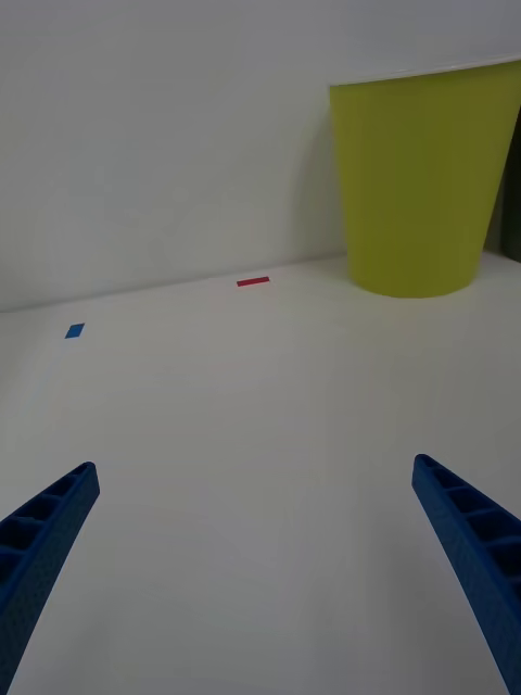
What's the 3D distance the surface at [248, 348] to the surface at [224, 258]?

approximately 8.7 inches

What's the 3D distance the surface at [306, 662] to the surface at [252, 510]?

approximately 3.6 inches

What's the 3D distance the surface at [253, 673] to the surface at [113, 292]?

approximately 21.4 inches

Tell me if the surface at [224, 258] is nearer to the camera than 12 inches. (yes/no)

no

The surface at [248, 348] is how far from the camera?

approximately 17.7 inches

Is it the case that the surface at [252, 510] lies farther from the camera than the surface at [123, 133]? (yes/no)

no

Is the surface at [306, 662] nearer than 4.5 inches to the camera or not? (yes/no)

no

